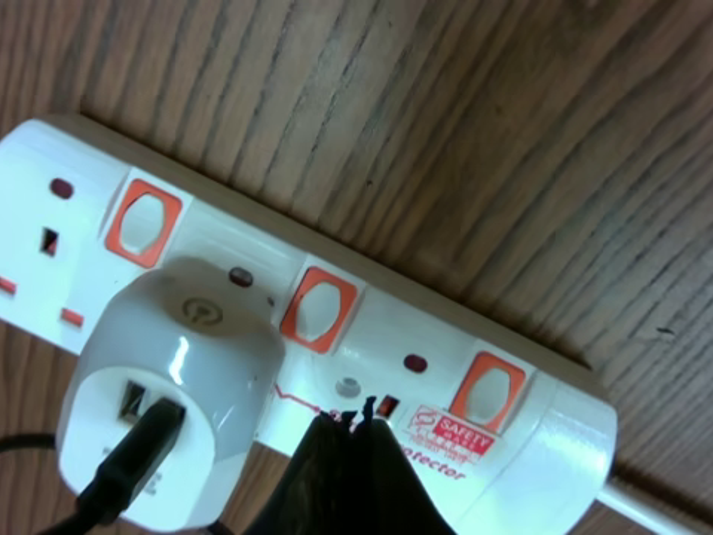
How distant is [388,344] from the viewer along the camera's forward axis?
135 millimetres

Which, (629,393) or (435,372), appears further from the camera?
(629,393)

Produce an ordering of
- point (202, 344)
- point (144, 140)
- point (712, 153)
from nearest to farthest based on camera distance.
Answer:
point (202, 344) < point (712, 153) < point (144, 140)

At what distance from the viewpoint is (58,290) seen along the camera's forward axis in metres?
0.142

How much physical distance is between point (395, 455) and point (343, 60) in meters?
0.103

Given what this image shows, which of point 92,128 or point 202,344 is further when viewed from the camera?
point 92,128

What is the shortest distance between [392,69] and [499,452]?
0.374ft

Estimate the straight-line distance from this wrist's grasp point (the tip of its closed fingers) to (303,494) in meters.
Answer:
0.033

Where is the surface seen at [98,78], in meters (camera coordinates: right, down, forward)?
(-0.076, -0.056, 0.142)

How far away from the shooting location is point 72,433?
118 mm

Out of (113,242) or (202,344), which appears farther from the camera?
(113,242)

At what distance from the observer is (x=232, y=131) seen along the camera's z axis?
0.143m

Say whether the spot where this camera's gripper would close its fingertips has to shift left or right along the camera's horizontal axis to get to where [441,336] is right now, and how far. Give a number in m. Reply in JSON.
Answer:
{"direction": "right", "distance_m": 0.023}

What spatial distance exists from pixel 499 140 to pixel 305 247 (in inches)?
2.44

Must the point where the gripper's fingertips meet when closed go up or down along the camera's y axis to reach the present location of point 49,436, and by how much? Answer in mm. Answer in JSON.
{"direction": "down", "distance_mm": 37}

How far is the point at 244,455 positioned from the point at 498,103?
114 mm

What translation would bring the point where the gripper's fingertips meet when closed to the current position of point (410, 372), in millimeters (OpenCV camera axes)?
(15, -5, 41)

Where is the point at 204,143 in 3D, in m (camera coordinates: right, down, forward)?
(-0.046, -0.037, 0.145)

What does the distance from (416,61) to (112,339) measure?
10.3cm

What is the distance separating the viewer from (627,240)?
13.9cm

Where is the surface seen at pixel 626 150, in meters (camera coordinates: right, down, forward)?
(0.074, -0.032, 0.130)

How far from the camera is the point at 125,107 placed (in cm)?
14.4

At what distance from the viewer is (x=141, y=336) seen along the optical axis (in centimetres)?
10.6

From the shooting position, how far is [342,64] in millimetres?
131

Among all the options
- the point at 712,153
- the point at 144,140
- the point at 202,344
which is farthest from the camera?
the point at 144,140

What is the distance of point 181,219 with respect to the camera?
132mm

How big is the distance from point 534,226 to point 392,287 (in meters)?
0.046
